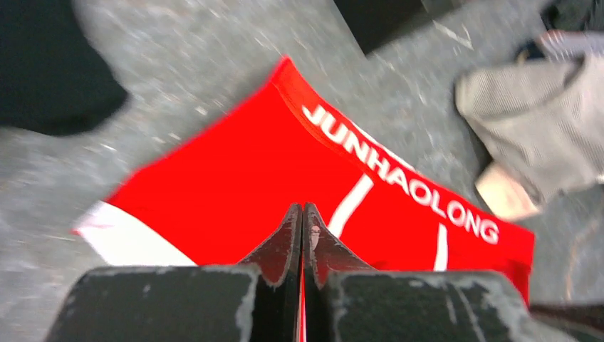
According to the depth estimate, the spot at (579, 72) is twenty-eight centimetres from the camera.
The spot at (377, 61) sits twenty-eight centimetres from the camera.
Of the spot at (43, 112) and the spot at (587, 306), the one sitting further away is the spot at (587, 306).
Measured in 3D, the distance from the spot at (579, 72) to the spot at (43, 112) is forty-one centimetres.
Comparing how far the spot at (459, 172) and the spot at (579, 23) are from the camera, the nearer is the spot at (459, 172).
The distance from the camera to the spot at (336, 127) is twenty-five centimetres.
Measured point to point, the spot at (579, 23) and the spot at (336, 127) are thirty-nine centimetres apart.
